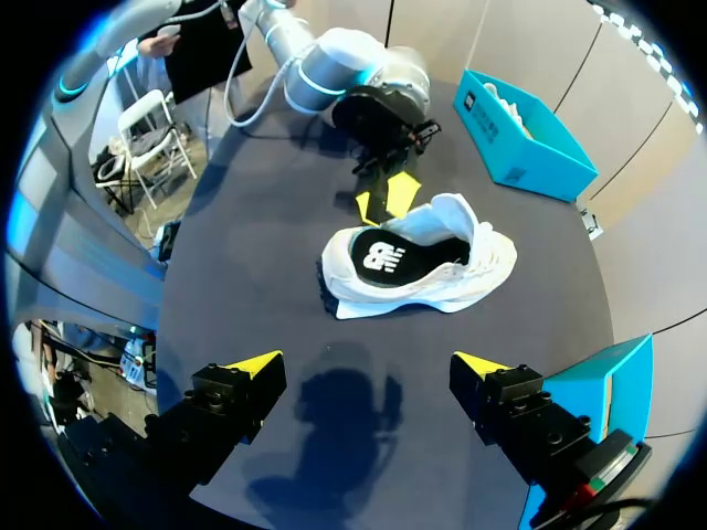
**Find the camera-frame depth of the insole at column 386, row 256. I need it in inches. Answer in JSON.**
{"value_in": 10.2}

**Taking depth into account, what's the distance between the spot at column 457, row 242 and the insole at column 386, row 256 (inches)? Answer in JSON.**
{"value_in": 3.5}

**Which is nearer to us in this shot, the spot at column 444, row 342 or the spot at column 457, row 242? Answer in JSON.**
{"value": "spot at column 457, row 242"}

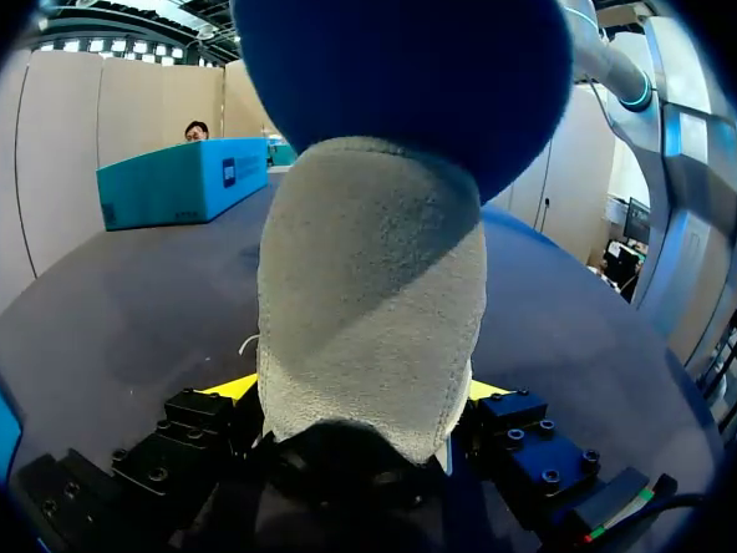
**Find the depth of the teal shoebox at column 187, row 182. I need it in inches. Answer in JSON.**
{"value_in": 13.2}

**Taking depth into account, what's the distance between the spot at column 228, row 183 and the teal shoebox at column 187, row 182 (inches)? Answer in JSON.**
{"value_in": 4.1}

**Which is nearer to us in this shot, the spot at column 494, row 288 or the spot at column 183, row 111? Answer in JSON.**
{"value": "spot at column 494, row 288"}

